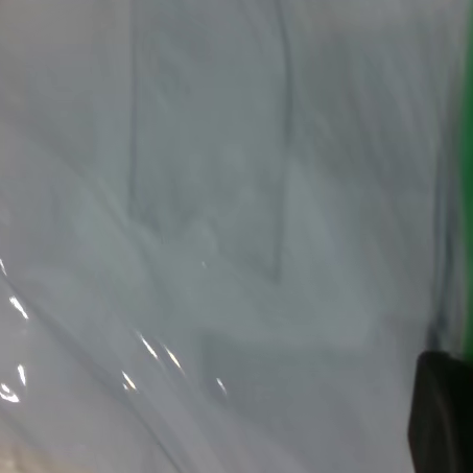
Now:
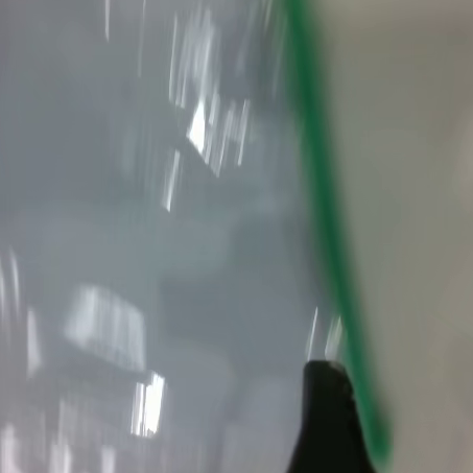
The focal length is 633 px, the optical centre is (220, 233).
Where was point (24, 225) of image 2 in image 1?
[188, 153]
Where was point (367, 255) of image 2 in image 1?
out of view
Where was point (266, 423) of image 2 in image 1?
[373, 415]
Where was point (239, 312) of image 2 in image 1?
[377, 295]
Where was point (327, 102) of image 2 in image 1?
out of view
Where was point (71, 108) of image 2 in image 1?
[269, 46]
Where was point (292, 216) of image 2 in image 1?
[462, 210]
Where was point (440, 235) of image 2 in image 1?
out of view
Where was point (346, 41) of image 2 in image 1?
out of view
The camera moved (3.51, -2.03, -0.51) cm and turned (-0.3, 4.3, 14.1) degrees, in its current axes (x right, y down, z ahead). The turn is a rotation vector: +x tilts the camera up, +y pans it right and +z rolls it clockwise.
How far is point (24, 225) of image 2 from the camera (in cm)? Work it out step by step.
Match in image 1: (188, 153)
Lens distortion: small
Corrected for the turn = (188, 153) rotated by (0.3, -4.3, -14.1) degrees = (121, 165)
Disparity in x = 121 − 24 = 97 px
Pixels from centre = 121 − 220 = -99 px
Depth = (focal length × move right − pixels from centre × move ahead) ÷ disparity = (633 × 3.51 − (-99) × (-0.51)) ÷ 97 = (2221.83 − 50.49) ÷ 97 = 2171.34 ÷ 97 = 22.4 cm
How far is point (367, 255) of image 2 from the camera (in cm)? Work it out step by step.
Match in image 1: out of view, so can't triangulate
Depth by eye ≈ 22.9 cm
